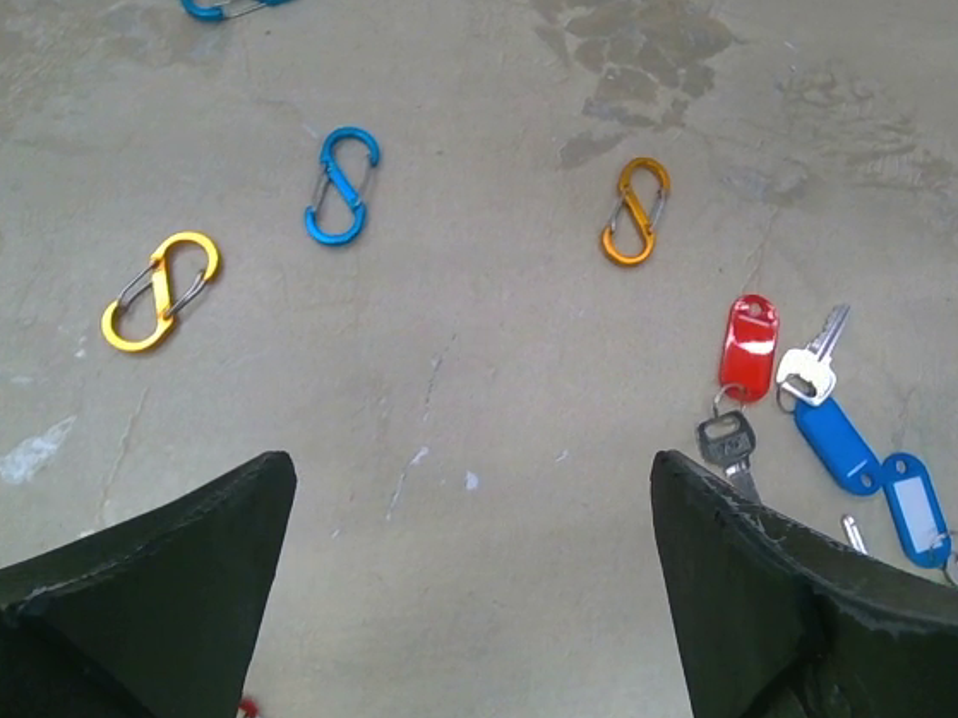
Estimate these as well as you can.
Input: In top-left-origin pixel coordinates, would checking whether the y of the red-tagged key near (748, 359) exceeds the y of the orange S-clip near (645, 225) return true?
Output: yes
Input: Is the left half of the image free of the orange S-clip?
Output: yes
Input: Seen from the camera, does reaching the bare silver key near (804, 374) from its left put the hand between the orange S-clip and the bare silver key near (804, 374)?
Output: yes
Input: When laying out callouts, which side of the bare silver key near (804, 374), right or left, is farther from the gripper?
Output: right
